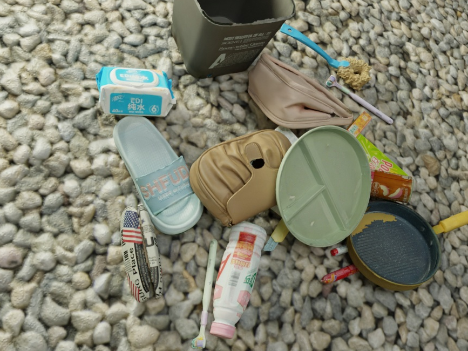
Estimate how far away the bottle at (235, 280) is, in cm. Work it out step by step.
Opposite edges: (252, 223), (219, 336)
Physical span parallel to the image plane ≈ 20.9 cm
Span in the image = sqrt((252 - 219)^2 + (336 - 223)^2) = 118 px
Focal length ≈ 500 px
Distance from the camera = focal length * physical span / span in the image = 500 * 20.9 / 118 = 88.6 cm
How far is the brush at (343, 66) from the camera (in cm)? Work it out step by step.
Opposite edges: (284, 23), (363, 86)
Physical span parallel to the image plane ≈ 24.1 cm
Span in the image = sqrt((363 - 284)^2 + (86 - 23)^2) = 101 px
Distance from the camera = focal length * physical span / span in the image = 500 * 24.1 / 101 = 119.3 cm
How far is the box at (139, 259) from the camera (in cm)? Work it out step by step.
Opposite edges: (130, 206), (148, 299)
Physical span parallel to the image plane ≈ 15.8 cm
Span in the image = sqrt((148 - 130)^2 + (299 - 206)^2) = 95 px
Distance from the camera = focal length * physical span / span in the image = 500 * 15.8 / 95 = 83.2 cm
